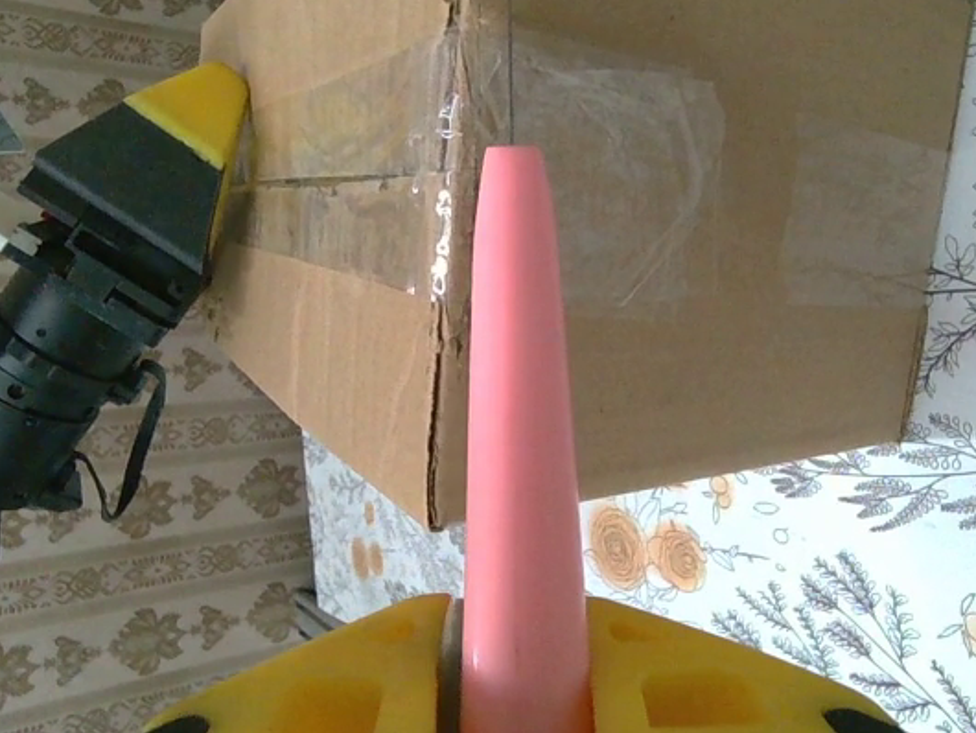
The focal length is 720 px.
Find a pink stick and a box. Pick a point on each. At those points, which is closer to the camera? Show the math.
Pink stick: at (527, 724), depth ~ 6.1 cm
Box: at (735, 85), depth ~ 15.8 cm
Depths: 6.1 < 15.8
Closer: pink stick
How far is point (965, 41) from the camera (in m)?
0.199
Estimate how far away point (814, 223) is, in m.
0.182
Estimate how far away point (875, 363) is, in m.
0.207
